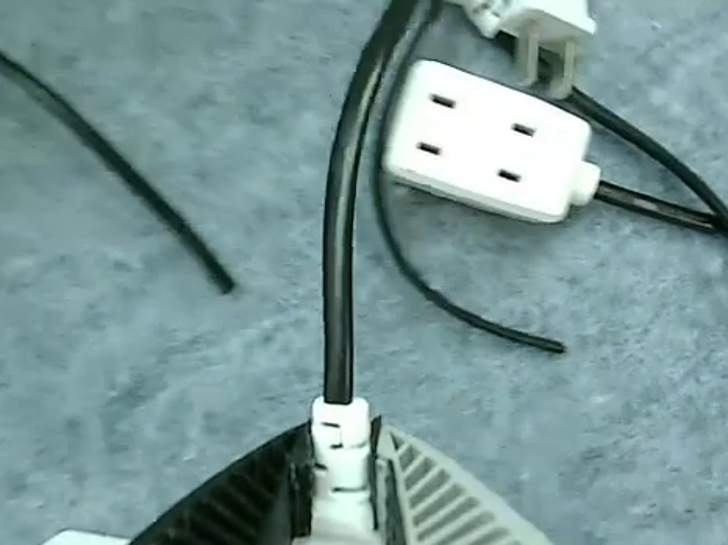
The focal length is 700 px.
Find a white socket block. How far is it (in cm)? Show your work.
Pixel: (489, 141)
Edges: (395, 114), (597, 184)
Size in the image = √((597 - 395)² + (184 - 114)²) = 214 px
Physical size ≈ 5.8 cm
Distance from the camera = focal length × physical size / size in the image = 700 × 5.8 / 214 = 19.0 cm
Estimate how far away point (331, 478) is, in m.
0.128
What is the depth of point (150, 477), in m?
0.218
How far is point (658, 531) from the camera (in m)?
0.224
